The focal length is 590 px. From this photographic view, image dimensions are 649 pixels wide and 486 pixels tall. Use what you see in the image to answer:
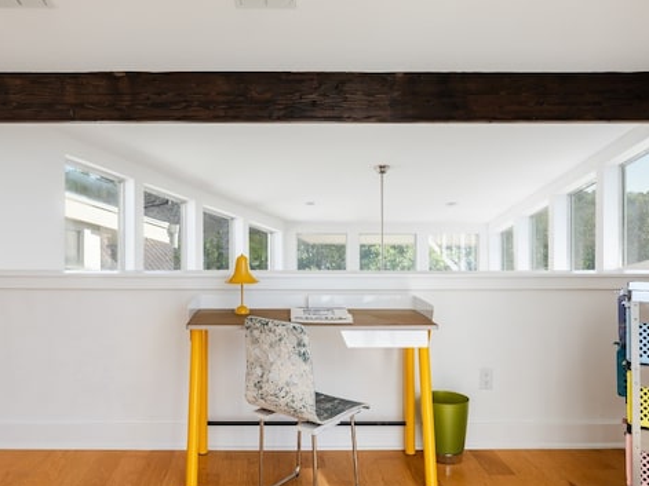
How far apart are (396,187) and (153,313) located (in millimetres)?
4683

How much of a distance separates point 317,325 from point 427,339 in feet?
1.59

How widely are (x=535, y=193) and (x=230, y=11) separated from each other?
550cm

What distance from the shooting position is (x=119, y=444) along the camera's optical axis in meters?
3.08

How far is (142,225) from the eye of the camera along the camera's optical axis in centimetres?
545

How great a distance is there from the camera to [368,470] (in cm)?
291

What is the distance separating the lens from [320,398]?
105 inches

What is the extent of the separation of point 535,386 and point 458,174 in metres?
3.64

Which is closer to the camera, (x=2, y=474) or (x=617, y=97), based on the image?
(x=2, y=474)

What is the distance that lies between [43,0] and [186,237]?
4.02 metres

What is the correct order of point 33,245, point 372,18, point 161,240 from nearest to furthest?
point 372,18
point 33,245
point 161,240

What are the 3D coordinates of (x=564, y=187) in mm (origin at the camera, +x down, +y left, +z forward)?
(-573, -2463, 6266)

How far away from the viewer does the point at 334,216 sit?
9.29 metres

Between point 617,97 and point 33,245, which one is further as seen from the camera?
point 33,245

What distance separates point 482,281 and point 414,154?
2.62m

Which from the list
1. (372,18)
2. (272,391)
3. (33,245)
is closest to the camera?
(272,391)

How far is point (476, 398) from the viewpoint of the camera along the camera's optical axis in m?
3.26

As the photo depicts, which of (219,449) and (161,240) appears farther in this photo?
(161,240)

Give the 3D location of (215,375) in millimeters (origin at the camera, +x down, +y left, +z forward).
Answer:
(703, 581, 3118)

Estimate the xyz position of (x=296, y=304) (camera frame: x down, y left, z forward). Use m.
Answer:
(0.33, 0.15, 3.14)

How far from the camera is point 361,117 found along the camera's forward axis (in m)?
3.24

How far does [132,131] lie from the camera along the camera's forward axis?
439 cm

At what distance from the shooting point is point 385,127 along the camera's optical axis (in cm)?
464
